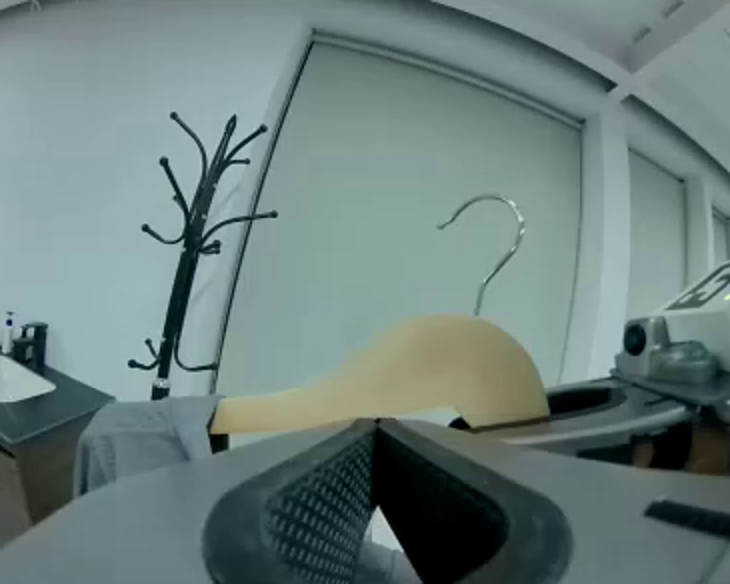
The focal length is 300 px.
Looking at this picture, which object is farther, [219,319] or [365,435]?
[219,319]

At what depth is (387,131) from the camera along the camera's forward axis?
1.239 metres

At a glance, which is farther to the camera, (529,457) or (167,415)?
(167,415)

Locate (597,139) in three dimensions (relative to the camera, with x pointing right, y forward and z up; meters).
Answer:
(1.224, 1.241, 0.803)

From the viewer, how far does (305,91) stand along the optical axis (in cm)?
121.8

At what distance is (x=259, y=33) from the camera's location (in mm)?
1042

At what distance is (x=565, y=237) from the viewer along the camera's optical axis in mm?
1300

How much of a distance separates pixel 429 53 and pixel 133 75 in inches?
55.02

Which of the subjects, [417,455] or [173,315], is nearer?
[417,455]

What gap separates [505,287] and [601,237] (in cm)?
54.7

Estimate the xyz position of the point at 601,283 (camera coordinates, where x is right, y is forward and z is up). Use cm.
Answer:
(106.6, 115.4, 3.3)

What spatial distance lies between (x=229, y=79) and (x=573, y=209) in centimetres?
170.7

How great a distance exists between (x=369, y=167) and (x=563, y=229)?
98.7 cm

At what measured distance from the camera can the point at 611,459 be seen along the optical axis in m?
0.088

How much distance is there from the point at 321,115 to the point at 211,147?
0.504m

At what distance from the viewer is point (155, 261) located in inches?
38.18

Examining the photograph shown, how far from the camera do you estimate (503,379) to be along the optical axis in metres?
0.130

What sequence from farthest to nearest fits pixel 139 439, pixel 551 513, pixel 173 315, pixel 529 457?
1. pixel 173 315
2. pixel 139 439
3. pixel 529 457
4. pixel 551 513

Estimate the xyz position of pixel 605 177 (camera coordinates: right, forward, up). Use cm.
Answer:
(118.3, 118.9, 56.2)

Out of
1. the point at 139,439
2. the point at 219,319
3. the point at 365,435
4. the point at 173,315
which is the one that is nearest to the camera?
the point at 365,435

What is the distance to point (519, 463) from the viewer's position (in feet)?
0.217

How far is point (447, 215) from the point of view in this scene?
1.246m

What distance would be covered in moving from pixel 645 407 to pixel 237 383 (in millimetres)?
1257
